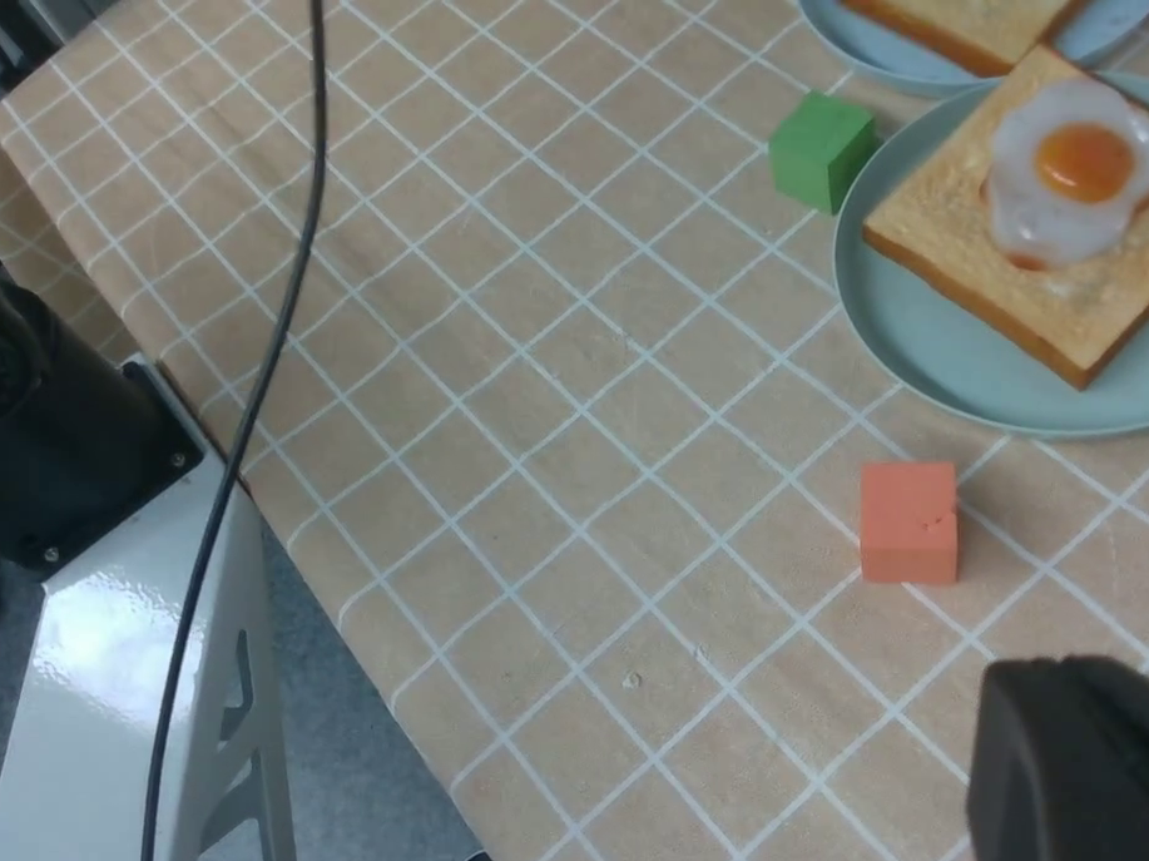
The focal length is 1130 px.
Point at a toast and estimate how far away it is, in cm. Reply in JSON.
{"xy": [1066, 311], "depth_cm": 46.0}
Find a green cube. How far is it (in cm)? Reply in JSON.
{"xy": [822, 142], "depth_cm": 51.6}
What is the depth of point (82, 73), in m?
0.74
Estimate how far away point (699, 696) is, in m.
0.45
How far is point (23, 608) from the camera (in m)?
1.49
